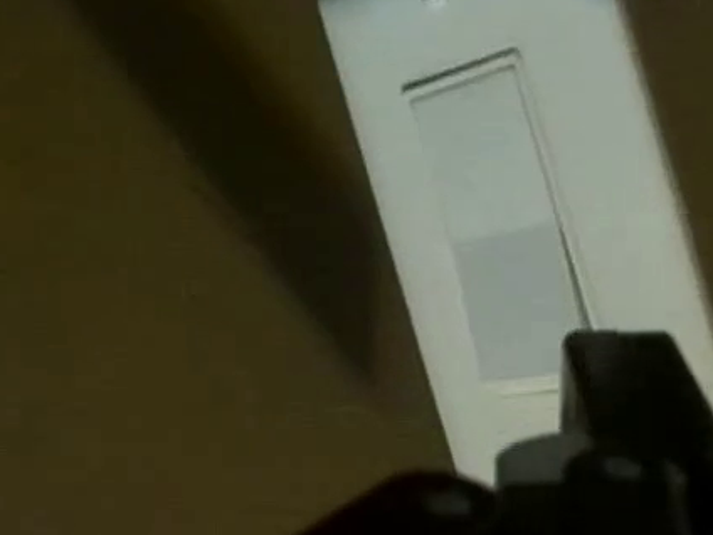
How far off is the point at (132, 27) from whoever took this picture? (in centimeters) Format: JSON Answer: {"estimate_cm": 32.9}
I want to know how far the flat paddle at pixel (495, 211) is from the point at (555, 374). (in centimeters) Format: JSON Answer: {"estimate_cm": 3.5}
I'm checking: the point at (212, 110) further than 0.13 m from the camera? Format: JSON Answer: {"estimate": true}
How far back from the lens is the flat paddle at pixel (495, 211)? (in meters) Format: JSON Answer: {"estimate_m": 0.245}
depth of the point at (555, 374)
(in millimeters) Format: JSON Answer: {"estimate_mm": 245}
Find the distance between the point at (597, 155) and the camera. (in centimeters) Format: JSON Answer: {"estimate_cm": 22.2}
